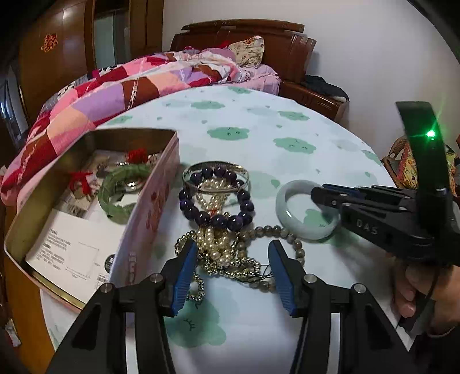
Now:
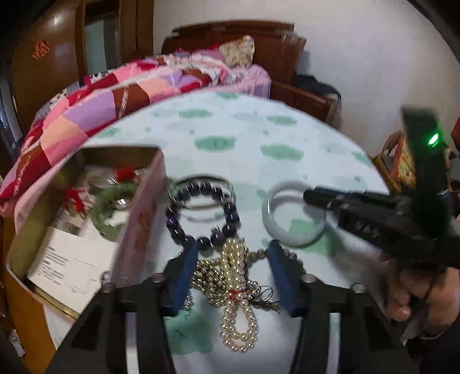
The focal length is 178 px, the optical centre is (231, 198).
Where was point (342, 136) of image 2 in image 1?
[352, 135]
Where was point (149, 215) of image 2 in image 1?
[161, 197]
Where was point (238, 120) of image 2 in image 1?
[251, 113]
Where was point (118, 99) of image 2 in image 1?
[128, 91]
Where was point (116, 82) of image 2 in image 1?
[126, 75]
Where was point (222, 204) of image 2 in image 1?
[236, 192]
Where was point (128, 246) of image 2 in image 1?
[137, 228]
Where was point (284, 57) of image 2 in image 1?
[294, 57]
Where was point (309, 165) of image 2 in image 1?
[321, 159]
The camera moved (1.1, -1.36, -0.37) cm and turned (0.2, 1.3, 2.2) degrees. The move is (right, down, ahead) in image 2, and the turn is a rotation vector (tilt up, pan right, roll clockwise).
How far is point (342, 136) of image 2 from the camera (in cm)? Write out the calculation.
Match in image 1: (352, 135)
Lens distortion: too large to triangulate
Depth by eye ≈ 31.6 cm
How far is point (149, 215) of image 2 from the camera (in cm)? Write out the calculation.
Match in image 1: (161, 197)
Lens distortion: too large to triangulate
Depth by eye ≈ 15.6 cm
